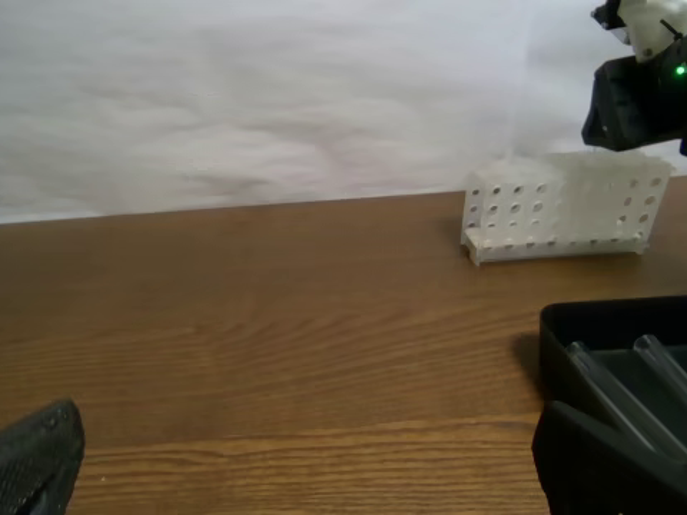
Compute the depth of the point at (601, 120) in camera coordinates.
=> About 15.4 inches.
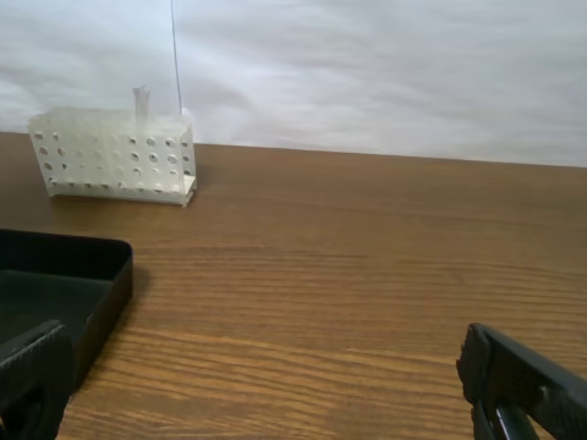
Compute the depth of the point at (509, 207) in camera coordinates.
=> About 20.0 inches.
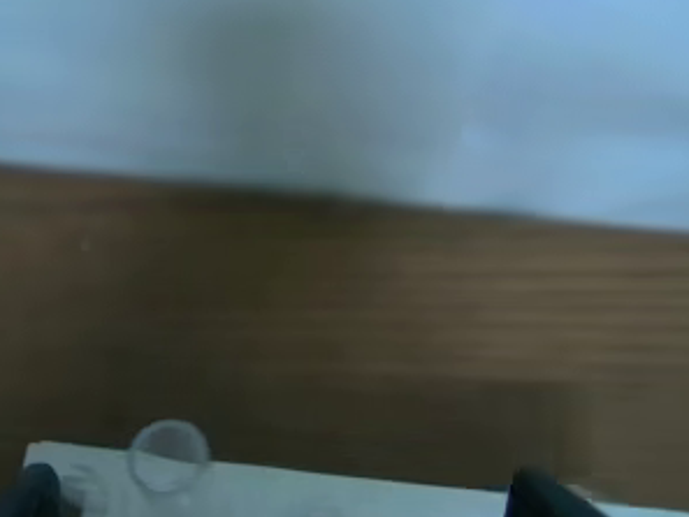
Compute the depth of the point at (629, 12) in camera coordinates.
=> About 9.7 inches.
